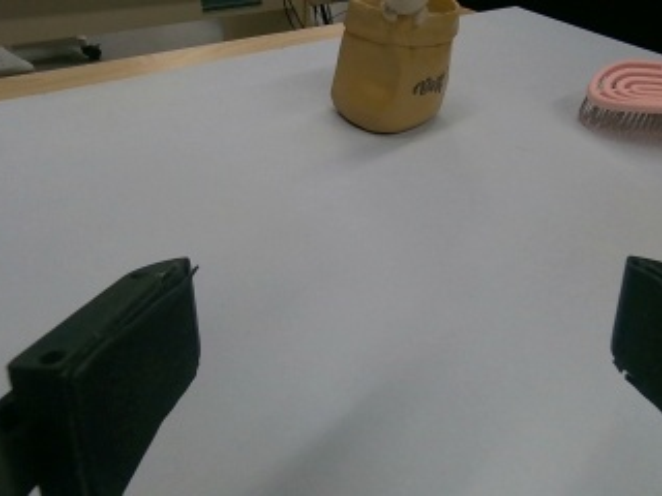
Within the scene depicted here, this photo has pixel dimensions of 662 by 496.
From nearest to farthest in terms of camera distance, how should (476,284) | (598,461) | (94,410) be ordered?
1. (94,410)
2. (598,461)
3. (476,284)

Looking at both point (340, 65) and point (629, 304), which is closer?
point (629, 304)

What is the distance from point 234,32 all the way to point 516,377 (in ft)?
6.787

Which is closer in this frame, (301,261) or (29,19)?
(301,261)

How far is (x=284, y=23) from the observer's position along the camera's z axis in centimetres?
163.1

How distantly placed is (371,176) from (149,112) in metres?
0.163

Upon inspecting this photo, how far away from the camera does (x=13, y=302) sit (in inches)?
7.39

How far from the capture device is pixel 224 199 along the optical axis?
24.7 cm

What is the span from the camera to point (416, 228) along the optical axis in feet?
0.777

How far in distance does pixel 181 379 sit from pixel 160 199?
17.9 centimetres

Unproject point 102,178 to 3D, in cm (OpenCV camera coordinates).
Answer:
(-12.6, -3.8, 25.5)

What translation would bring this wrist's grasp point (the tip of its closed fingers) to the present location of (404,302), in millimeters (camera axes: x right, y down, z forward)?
(16, 17, 85)

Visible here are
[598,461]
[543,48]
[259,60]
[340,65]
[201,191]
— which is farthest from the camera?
[543,48]

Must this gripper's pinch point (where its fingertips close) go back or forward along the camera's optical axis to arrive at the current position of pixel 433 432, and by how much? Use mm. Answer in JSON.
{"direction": "forward", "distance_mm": 40}

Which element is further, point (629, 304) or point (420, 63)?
point (420, 63)

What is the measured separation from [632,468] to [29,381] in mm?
175

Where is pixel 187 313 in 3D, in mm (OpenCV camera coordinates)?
(-27, 12, 86)

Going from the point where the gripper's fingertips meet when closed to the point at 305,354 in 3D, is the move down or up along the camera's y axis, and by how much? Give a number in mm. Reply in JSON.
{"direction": "down", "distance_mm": 34}

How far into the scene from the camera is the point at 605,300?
20.4cm

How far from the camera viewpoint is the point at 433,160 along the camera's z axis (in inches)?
11.48

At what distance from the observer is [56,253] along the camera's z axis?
210mm

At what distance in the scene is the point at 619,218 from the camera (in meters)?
0.255

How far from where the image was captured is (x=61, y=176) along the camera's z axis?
10.04 inches

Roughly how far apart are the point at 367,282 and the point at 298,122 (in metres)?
0.157

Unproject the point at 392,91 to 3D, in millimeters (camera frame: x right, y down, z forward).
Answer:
(40, -102, 290)

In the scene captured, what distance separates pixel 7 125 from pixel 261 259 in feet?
0.676

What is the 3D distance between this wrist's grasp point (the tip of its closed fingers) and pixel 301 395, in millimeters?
72
